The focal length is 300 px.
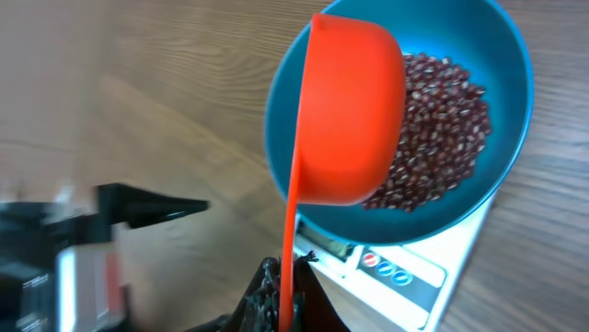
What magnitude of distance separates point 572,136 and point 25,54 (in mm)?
891

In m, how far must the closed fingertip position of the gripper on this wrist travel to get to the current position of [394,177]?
0.144

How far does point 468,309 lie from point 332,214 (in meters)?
0.128

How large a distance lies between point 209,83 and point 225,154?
0.124 m

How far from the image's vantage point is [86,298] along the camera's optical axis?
14.3 cm

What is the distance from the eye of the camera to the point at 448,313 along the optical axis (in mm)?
232

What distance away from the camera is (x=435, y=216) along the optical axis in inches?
7.40

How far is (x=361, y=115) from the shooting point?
0.092 meters

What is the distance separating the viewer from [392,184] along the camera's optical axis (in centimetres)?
21.6

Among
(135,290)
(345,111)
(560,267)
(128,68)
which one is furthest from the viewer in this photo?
(128,68)

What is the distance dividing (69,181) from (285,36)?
2.499ft

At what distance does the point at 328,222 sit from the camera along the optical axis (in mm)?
204

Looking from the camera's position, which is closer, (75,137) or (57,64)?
(57,64)

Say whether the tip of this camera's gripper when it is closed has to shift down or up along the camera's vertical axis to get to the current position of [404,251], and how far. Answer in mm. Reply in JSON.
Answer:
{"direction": "down", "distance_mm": 34}

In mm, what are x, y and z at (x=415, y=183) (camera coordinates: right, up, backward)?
(86, -13, -208)

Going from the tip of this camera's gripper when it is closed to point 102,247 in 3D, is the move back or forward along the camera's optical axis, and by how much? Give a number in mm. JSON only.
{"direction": "forward", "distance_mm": 62}

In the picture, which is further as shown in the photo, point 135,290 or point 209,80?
point 135,290

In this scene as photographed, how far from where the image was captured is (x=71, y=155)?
2.610 feet

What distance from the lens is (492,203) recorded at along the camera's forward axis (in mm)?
222

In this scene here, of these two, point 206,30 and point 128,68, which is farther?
point 128,68

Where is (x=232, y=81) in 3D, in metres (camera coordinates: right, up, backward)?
(-0.085, 0.119, -0.428)

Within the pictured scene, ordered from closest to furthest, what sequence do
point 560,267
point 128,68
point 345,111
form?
point 345,111
point 560,267
point 128,68

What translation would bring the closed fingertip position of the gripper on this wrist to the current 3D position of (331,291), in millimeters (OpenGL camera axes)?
(40, -91, -201)

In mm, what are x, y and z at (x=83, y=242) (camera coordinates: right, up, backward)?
(-109, -40, -155)

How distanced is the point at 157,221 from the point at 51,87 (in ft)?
2.114

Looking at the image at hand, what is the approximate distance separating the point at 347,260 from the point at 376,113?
20.8 centimetres

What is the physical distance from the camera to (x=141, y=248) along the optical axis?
1.744 feet
